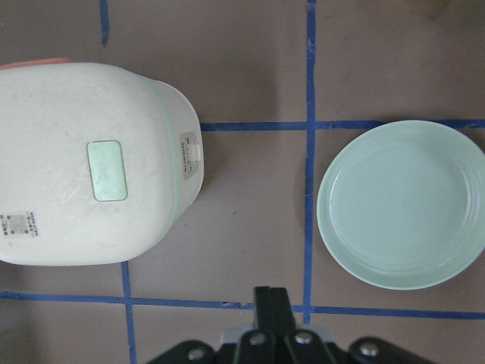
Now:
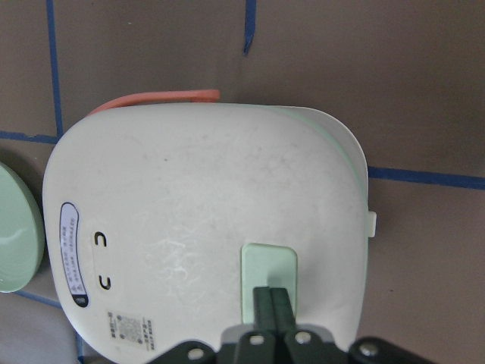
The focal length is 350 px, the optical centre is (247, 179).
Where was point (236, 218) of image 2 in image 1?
[80, 127]
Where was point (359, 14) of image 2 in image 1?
[182, 14]
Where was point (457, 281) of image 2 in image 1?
[274, 197]
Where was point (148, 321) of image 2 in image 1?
[31, 212]
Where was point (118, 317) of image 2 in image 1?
[8, 217]
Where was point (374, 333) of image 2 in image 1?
[228, 245]
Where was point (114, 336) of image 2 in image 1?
[6, 233]
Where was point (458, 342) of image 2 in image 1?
[282, 241]
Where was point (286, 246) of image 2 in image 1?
[113, 139]
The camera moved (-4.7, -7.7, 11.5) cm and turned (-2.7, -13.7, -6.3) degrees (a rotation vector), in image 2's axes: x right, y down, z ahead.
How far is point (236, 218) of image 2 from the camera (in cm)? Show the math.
Match in image 1: (80, 127)
Lens distortion: small
Without the rotation = (80, 127) rotated by (2.7, 13.7, 6.3) degrees = (180, 102)
Parallax in y = 102 − 218 = -116 px
Pixels from centre = 102 − 179 = -77 px
Depth = (focal length × move down − pixels from centre × move ahead) ÷ parallax = (350 × (-7.7) − (-77) × 11.5) ÷ (-116) = (-2695 − (-885.5)) ÷ (-116) = -1809.5 ÷ (-116) = 15.6 cm
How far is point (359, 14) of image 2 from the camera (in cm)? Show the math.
Match in image 1: (182, 14)
Lens distortion: small
Without the rotation = (182, 14) rotated by (2.7, 13.7, 6.3) degrees = (285, -7)
Parallax in x = 285 − 359 = -74 px
Pixels from centre = 285 − 247 = 38 px
Depth = (focal length × move right − pixels from centre × move ahead) ÷ parallax = (350 × (-4.7) − 38 × 11.5) ÷ (-74) = (-1645 − 437) ÷ (-74) = -2082 ÷ (-74) = 28.1 cm
